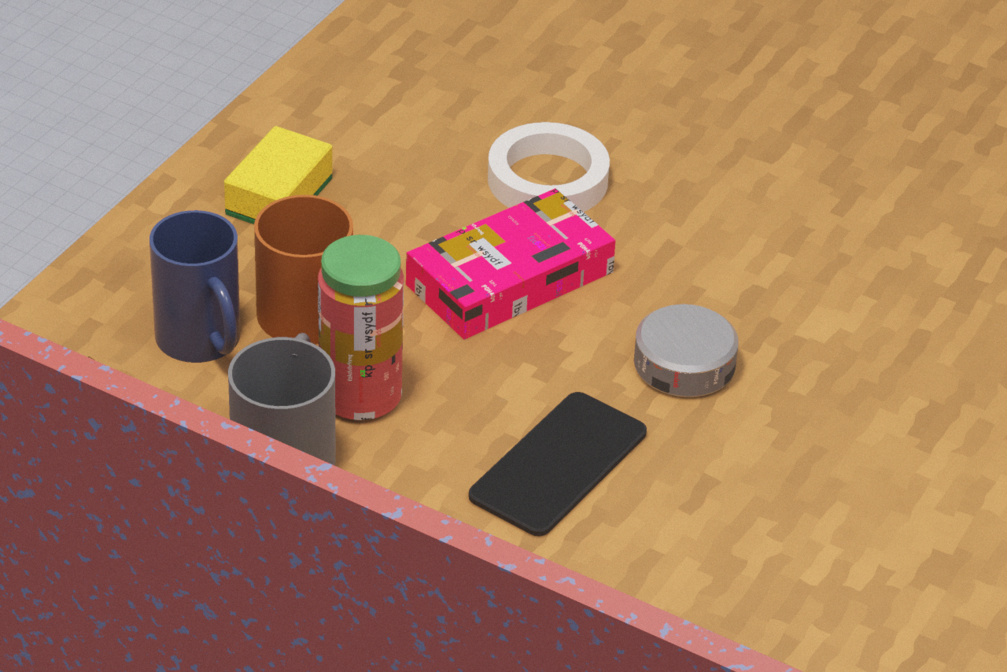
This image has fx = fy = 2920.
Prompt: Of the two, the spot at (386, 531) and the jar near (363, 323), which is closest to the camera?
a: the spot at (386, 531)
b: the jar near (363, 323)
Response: a: the spot at (386, 531)

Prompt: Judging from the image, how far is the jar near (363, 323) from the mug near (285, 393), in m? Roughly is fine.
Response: 0.1 m

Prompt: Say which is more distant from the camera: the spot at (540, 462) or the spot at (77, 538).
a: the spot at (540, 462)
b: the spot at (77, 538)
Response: a: the spot at (540, 462)

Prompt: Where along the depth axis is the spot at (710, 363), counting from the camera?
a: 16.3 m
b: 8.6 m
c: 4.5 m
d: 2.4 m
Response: d: 2.4 m

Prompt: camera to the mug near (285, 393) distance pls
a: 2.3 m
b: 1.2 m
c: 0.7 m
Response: a: 2.3 m

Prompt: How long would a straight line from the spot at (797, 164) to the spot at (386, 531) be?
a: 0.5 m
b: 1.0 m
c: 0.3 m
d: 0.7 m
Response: b: 1.0 m

